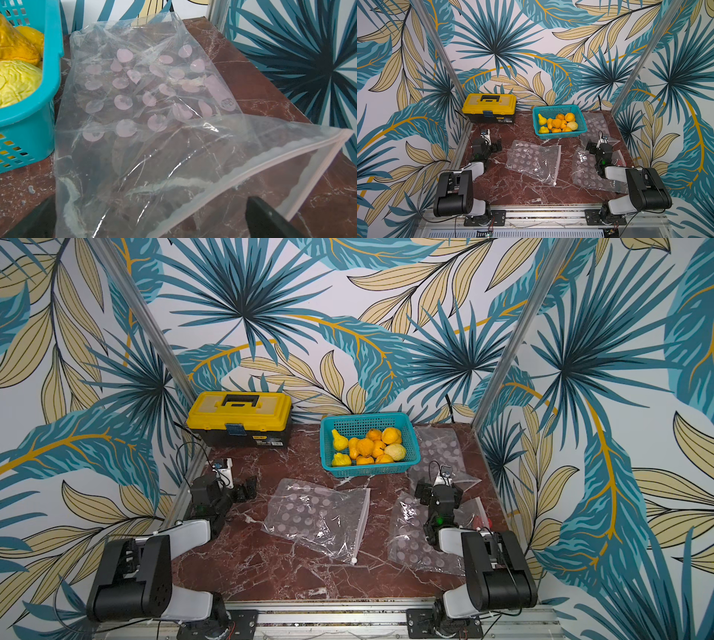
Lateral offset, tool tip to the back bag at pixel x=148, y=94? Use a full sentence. The side-to-side move that centers the gripper on the back bag at pixel x=148, y=94 is 0.5 cm left.
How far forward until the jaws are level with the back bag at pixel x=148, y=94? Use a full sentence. The approach-axis offset between the TCP and the back bag at pixel x=148, y=94 is 19.1 cm.
